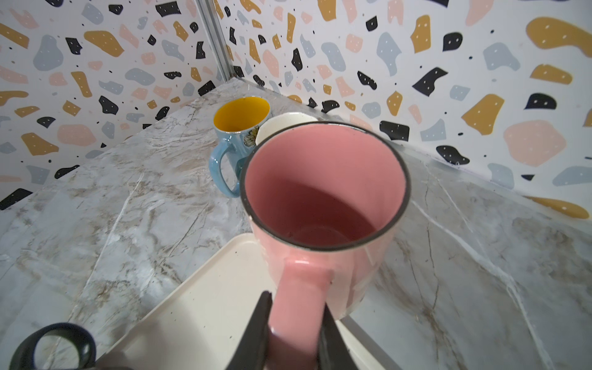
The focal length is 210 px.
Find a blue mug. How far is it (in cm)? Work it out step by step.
Position in the image: (239, 118)
Opposite edges: (215, 184), (250, 96)
Apparent span = sqrt((250 - 215)^2 + (184 - 96)^2) = 95 px
Actual span: about 13.7 cm
Depth = focal length * actual span / apparent span = 210 * 13.7 / 95 = 30.3 cm
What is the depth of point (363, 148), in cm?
12.8
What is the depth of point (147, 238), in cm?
32.4
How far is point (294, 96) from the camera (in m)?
0.535
